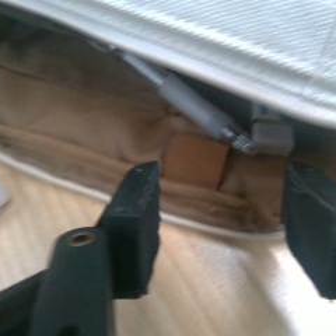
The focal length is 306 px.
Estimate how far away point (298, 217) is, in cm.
8.3
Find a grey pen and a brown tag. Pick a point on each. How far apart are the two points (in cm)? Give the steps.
Grey pen: at (193, 105), depth ~ 14.0 cm
Brown tag: at (196, 160), depth ~ 13.2 cm
Offset across the image ~ 2.5 cm
Depth offset = 14.0 - 13.2 = 0.8 cm
Straight-line distance = sqrt(offset across the image**2 + depth offset**2) = sqrt(2.5**2 + 0.8**2) = 2.6 cm
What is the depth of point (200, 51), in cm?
8.7
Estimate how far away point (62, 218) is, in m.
0.137
